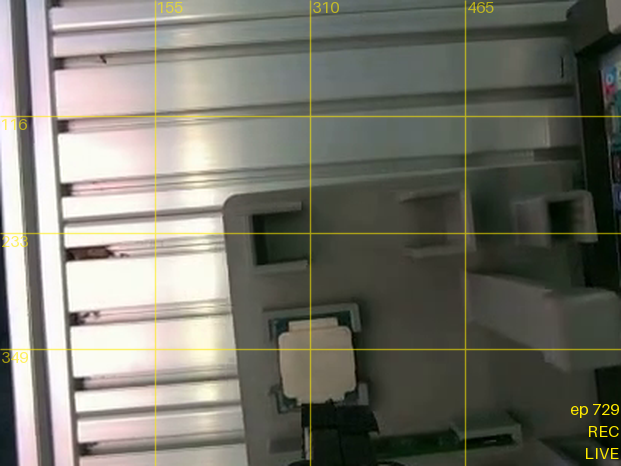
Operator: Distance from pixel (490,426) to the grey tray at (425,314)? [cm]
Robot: 7.3 cm
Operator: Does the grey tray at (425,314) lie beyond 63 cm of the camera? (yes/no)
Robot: No
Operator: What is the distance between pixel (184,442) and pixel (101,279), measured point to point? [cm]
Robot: 11.2 cm
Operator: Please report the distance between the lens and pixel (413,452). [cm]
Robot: 35.4 cm
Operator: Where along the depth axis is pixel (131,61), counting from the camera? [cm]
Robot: 36.9 cm
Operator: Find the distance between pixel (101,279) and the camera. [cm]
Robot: 37.0 cm
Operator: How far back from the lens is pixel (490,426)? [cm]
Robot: 35.3 cm
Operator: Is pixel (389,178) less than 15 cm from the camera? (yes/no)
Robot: No
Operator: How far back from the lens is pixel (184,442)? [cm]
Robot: 37.4 cm
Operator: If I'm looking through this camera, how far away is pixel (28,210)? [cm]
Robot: 36.8 cm
